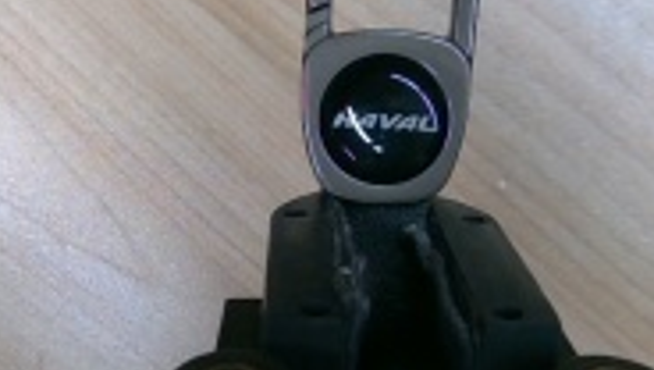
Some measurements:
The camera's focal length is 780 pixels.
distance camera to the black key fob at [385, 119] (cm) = 8
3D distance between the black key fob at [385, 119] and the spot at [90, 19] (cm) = 9
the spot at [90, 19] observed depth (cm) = 15
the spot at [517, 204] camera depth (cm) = 16
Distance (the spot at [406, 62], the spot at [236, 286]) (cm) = 9
